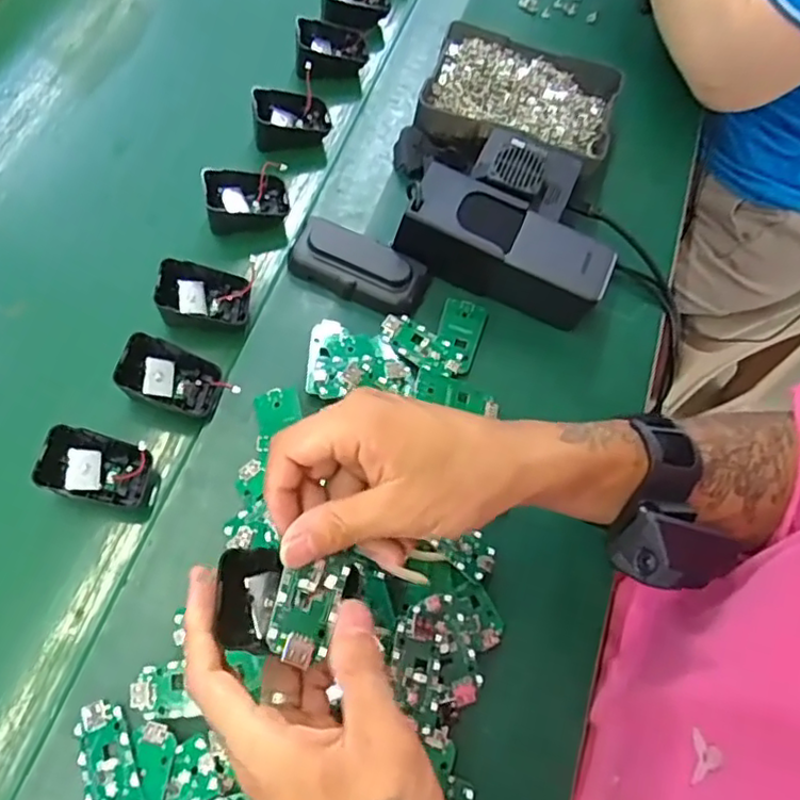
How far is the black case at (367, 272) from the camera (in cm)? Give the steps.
Endpoints: (294, 241), (421, 299)
Real size ≈ 10.8 cm
Size in the image = √((421 − 294)² + (299 − 241)²) = 140 px
Focal length ≈ 650 px
Distance from the camera = focal length × real size ÷ size in the image = 650 × 10.8 ÷ 140 = 50.1 cm
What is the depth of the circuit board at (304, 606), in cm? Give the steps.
Endpoints: (335, 556), (302, 668)
Real size ≈ 5.3 cm
Size in the image = √((335 − 302)² + (668 − 556)²) = 117 px
Distance from the camera = focal length × real size ÷ size in the image = 650 × 5.3 ÷ 117 = 29.4 cm
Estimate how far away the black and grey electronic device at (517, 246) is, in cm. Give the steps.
Endpoints: (410, 206), (600, 301)
Real size ≈ 16.1 cm
Size in the image = √((600 − 410)² + (301 − 206)²) = 212 px
Distance from the camera = focal length × real size ÷ size in the image = 650 × 16.1 ÷ 212 = 49.4 cm
